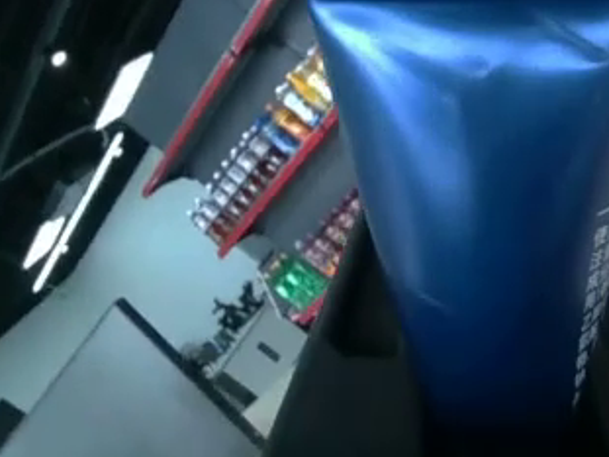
**Question:** Please report the distance between the lens and the point at (243, 122).
**Answer:** 7.9 ft

**Question:** Give me the range from the camera to the point at (46, 179).
**Answer:** 17.1 ft

**Question:** Identify the one closer to the camera: the point at (374, 391) or the point at (128, 57).
**Answer:** The point at (374, 391)

